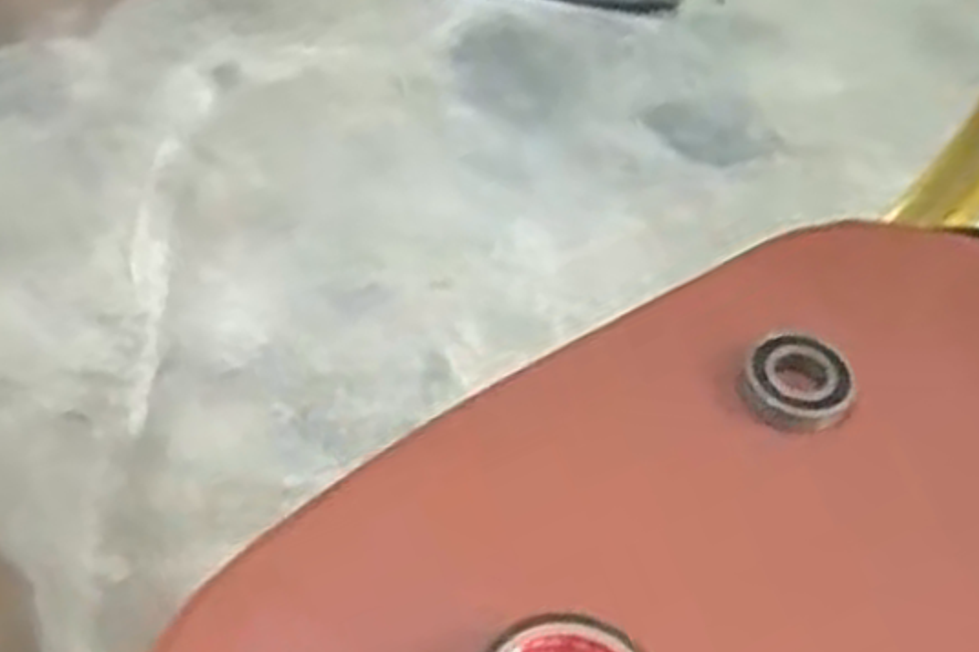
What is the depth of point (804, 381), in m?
0.42
